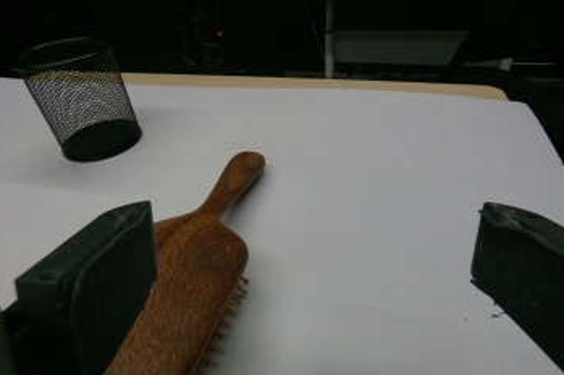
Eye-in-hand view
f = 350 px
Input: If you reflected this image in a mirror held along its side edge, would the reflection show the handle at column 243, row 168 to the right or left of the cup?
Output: Left.
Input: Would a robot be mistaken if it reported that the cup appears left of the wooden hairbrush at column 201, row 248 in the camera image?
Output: No.
